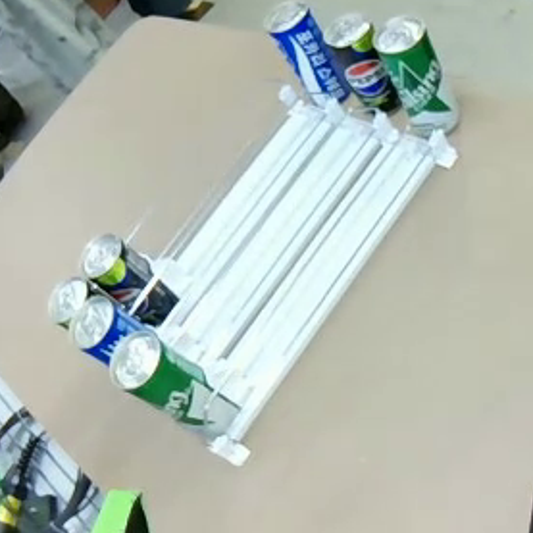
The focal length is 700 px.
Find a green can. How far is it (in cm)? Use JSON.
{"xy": [149, 368], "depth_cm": 54.5}
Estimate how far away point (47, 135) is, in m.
1.06
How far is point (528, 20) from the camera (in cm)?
204.8
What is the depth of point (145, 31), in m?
1.10
